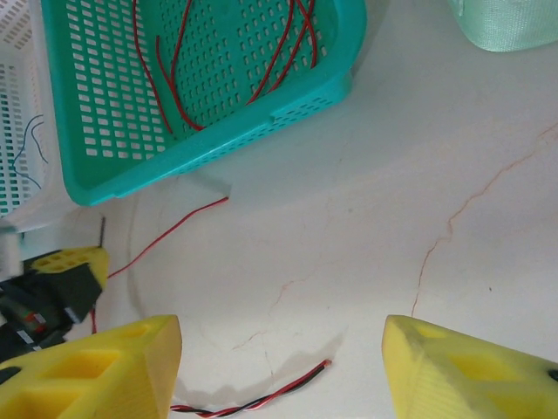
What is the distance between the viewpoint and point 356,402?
260 mm

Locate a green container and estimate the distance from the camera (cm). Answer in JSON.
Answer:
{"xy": [510, 21], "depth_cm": 18.6}

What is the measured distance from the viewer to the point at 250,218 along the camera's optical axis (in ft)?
1.036

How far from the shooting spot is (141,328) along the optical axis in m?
0.081

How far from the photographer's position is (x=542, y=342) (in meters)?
0.205

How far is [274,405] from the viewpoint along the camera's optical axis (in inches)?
11.66

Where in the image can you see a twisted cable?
(261, 400)

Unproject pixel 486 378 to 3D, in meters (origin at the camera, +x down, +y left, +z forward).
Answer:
(0.036, -0.044, 0.072)

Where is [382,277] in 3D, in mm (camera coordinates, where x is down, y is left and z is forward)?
(50, -78, 254)

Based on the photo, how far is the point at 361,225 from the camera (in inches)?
10.37

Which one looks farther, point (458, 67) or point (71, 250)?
point (71, 250)

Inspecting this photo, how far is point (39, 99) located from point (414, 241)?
561mm

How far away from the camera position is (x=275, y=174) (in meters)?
0.304

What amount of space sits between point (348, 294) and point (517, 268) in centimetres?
11.3

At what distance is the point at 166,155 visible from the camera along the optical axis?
0.225 metres

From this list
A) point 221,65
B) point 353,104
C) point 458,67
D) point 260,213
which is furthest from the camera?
point 221,65

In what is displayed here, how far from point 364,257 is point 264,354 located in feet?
0.418

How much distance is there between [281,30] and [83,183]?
21.6 centimetres

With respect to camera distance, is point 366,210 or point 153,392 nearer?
point 153,392
